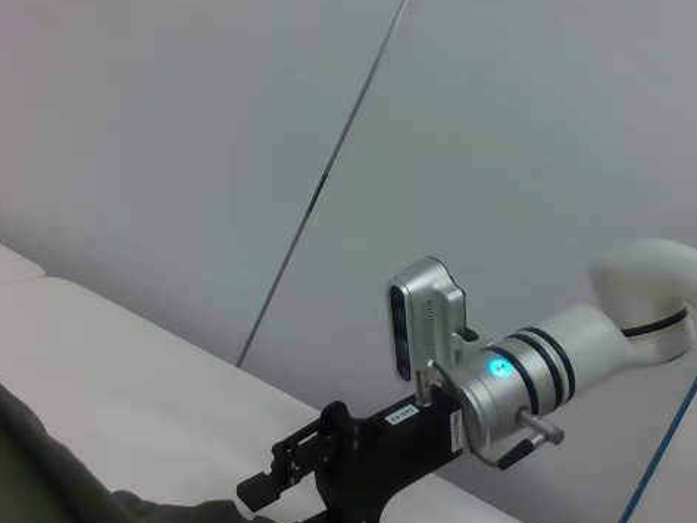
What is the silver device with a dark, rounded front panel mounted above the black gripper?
It is a camera mounted on the robot arm's wrist.
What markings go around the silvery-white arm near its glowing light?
Dark bands
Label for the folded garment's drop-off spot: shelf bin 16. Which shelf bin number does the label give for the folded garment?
The label gives shelf bin 16.
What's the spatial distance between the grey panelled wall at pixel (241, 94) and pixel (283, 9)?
About 8.8 centimetres.
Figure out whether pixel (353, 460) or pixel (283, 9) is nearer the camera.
Pixel (353, 460).
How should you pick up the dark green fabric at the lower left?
Pinch a fold gently
